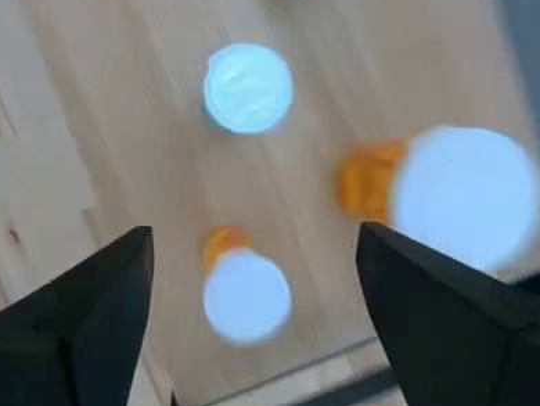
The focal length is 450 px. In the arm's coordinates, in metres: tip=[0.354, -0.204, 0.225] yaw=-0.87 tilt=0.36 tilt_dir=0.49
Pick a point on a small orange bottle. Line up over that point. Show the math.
Small orange bottle: pixel (244, 290)
Where the gripper would land: (225, 209)
Offset right in the picture: about 0.000 m
Offset up in the picture: about -0.018 m
Picture right, in the arm's axes = (cos(yaw), sin(yaw)) = (cos(-0.87), sin(-0.87)) = (0.645, -0.764)
Picture up, in the arm's axes = (-sin(yaw), cos(yaw)) = (0.764, 0.645)
Move = offset right * picture right + offset up * picture up = 0.000 * (0.645, -0.764) + (-0.018) * (0.764, 0.645) = (-0.014, -0.012) m
Goal = tip + move = (0.354, -0.204) + (-0.014, -0.012) = (0.340, -0.216) m
Distance to move = sqrt((-0.014)^2 + (-0.012)^2) = 0.018 m
Lined up before the move (within 0.02 m)? 0.018 < 0.02, so yes
